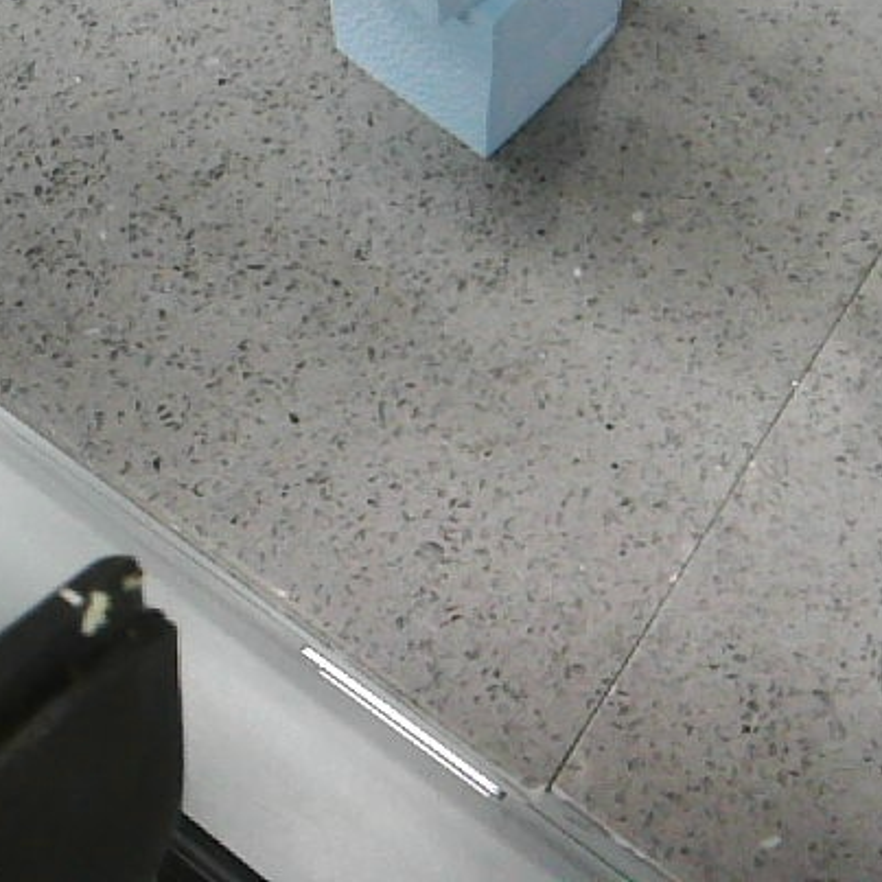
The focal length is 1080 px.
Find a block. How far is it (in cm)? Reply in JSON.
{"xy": [478, 71], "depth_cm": 27.7}
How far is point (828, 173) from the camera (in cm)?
31.4
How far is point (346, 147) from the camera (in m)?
0.309
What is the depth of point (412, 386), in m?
0.280
